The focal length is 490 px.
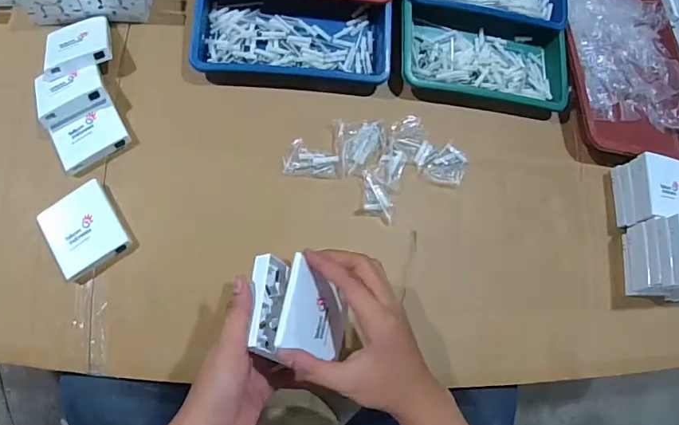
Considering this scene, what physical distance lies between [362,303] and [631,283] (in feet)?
1.385

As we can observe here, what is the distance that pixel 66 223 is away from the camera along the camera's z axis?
0.484m

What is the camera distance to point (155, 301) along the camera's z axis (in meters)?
0.504

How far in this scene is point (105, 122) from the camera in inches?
20.26

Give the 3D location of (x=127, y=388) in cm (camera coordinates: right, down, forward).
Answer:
(-24.6, 20.5, 50.8)

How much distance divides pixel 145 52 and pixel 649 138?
732mm

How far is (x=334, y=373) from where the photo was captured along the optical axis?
38.2 cm

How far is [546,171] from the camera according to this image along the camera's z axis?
0.618m

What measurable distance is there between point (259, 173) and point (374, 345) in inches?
9.85

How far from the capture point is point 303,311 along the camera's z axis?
16.14 inches

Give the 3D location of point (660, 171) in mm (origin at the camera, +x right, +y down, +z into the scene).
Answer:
(429, -62, 547)

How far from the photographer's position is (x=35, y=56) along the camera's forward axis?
1.795ft

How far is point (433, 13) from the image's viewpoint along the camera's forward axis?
60.8 centimetres

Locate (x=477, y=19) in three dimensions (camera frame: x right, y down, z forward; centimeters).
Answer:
(19.1, -26.2, 61.1)

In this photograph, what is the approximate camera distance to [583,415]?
49.32 inches
